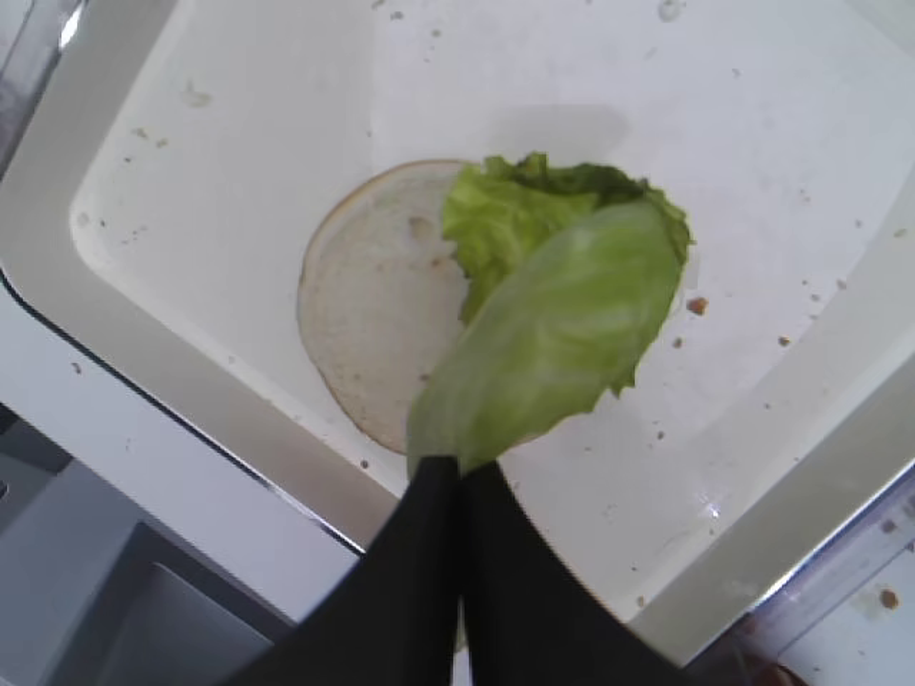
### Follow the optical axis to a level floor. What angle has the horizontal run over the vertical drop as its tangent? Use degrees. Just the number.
21

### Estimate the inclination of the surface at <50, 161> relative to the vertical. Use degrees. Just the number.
13

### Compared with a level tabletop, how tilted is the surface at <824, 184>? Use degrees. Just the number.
2

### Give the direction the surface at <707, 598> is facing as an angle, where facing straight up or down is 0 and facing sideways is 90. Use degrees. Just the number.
73

